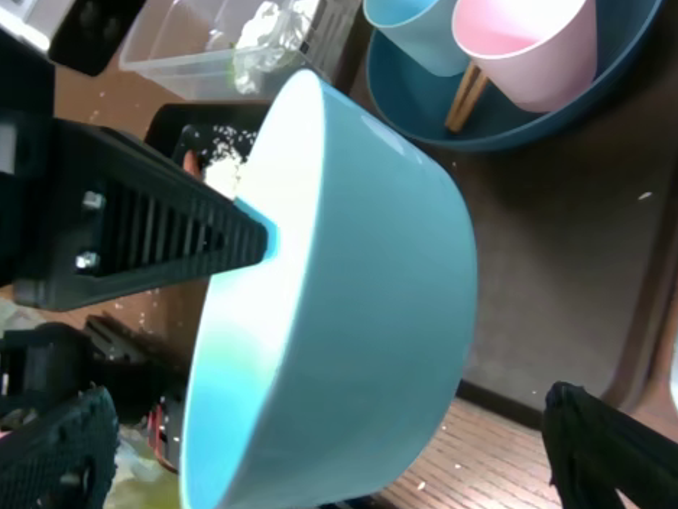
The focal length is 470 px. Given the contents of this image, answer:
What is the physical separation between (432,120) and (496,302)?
6.02 inches

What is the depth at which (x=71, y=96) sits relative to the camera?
933 mm

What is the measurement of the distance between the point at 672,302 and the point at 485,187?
0.14 meters

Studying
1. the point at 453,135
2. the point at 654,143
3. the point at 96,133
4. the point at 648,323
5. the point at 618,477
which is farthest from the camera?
the point at 453,135

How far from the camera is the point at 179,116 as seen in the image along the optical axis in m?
0.63

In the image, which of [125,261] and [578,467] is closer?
[578,467]

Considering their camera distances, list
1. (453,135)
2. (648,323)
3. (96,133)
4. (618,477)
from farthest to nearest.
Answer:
1. (453,135)
2. (648,323)
3. (96,133)
4. (618,477)

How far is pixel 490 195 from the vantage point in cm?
33.8

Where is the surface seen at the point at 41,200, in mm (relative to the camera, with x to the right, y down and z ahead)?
(-101, -18, 153)

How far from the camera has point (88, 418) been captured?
0.09m

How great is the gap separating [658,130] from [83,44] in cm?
30.6

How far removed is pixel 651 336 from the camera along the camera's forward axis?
9.96 inches

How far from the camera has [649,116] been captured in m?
0.29

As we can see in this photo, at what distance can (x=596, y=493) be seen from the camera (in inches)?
3.00

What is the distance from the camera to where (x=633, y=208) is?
0.28 meters

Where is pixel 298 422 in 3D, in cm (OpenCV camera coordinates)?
(-0.9, 3.6, 10.0)

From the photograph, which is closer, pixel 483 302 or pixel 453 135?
pixel 483 302

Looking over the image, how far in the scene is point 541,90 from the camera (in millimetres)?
295

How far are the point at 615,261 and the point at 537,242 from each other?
4.6 cm

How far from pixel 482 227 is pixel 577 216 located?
61 mm

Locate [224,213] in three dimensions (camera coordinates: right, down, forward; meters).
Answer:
(-0.042, -0.015, 0.171)

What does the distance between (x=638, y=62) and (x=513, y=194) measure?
0.11 meters

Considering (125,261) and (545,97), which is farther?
(545,97)
